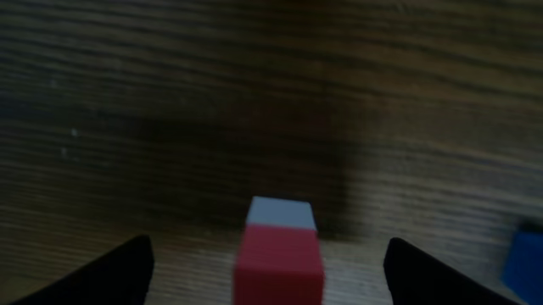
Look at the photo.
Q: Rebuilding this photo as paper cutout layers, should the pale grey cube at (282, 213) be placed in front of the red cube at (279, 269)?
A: no
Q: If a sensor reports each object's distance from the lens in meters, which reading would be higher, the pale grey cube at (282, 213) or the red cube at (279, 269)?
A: the pale grey cube
